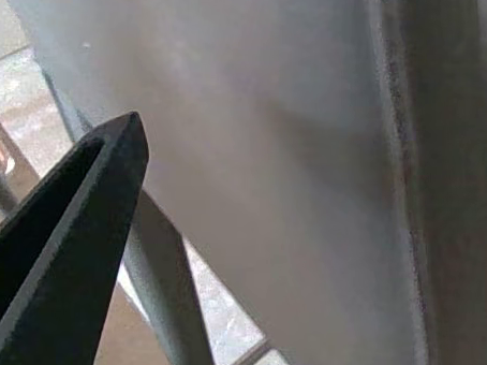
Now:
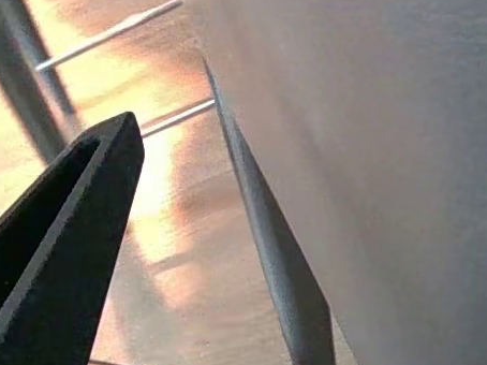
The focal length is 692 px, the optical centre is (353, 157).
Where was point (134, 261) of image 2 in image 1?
out of view
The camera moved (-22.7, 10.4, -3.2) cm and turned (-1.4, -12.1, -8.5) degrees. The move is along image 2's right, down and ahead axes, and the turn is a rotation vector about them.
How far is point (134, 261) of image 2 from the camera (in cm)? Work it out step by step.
Same point in image 1: out of view, so can't triangulate
Depth by eye ≈ 100.3 cm
